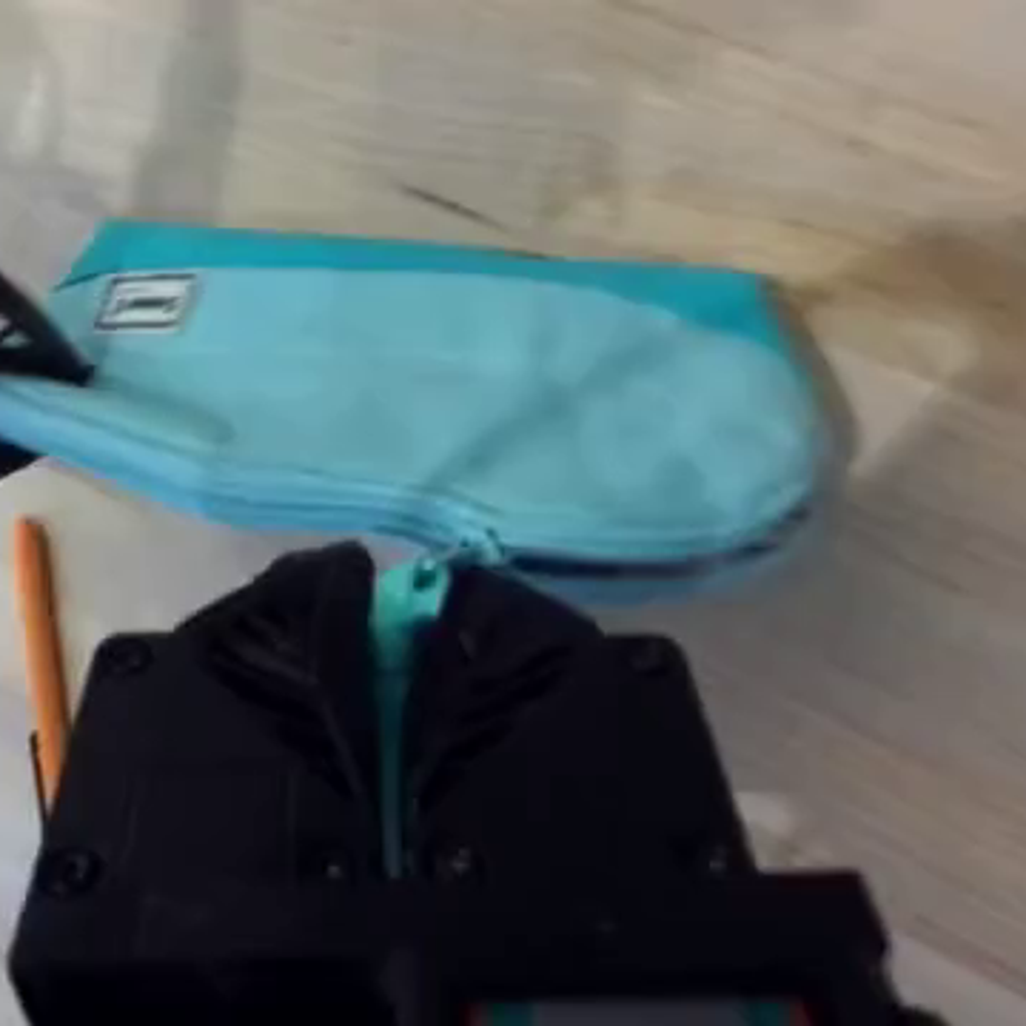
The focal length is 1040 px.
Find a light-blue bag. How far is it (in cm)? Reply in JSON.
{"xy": [534, 411], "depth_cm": 23.2}
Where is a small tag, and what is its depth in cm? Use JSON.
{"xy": [149, 297], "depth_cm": 29.1}
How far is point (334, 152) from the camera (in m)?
0.320
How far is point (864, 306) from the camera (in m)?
0.266
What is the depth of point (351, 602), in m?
0.178
